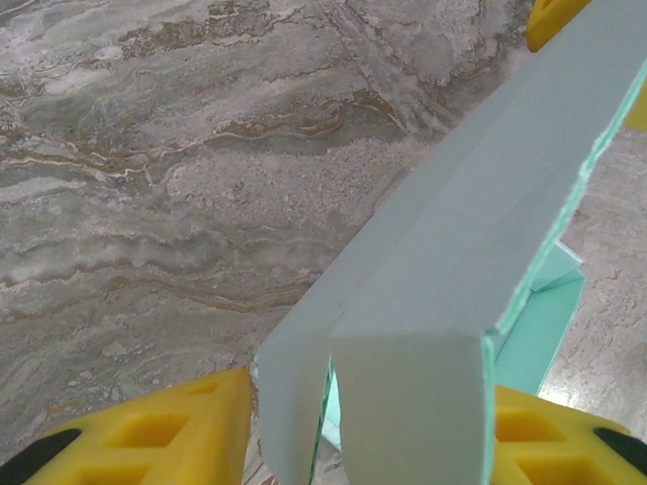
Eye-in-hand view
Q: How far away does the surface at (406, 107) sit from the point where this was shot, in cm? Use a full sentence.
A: The distance between the lens and the surface at (406, 107) is 29.4 centimeters.
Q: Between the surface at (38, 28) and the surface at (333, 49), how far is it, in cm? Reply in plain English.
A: Straight-line distance, the surface at (333, 49) to the surface at (38, 28): 20.2 centimeters.
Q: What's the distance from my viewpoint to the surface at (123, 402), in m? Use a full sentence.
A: From the lens, the surface at (123, 402) is about 0.185 meters away.
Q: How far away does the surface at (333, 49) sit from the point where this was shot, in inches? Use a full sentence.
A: From the viewpoint of this photo, the surface at (333, 49) is 12.0 inches away.
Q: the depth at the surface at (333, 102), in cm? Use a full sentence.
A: The distance from the camera to the surface at (333, 102) is 28.3 centimeters.
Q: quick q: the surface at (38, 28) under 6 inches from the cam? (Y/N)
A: N
